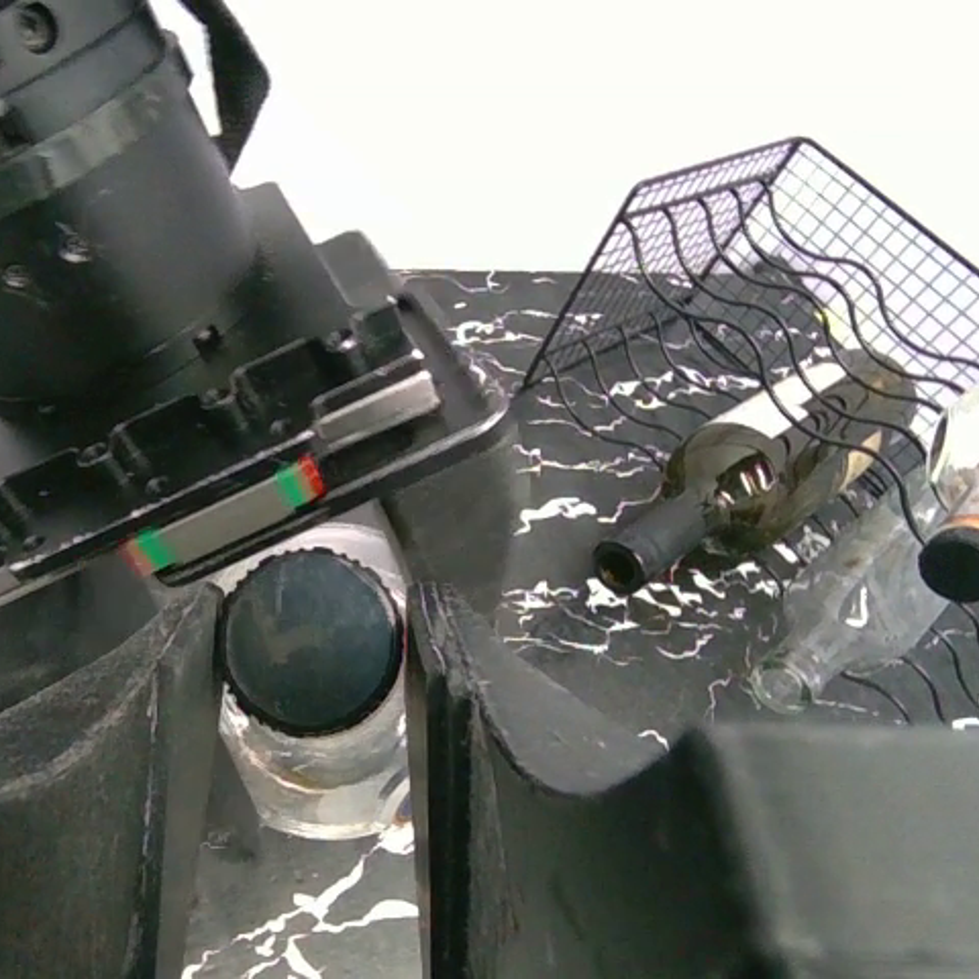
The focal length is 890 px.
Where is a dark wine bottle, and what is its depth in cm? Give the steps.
Pixel: (755, 470)
Opposite edges: (710, 422), (791, 529)
Size in the image = √((791 − 710)² + (529 − 422)²) = 134 px
True size ≈ 7.2 cm
Depth = focal length × true size ÷ size in the image = 890 × 7.2 ÷ 134 = 47.8 cm
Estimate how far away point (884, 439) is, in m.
0.525
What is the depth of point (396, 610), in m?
0.132
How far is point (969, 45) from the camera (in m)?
0.641
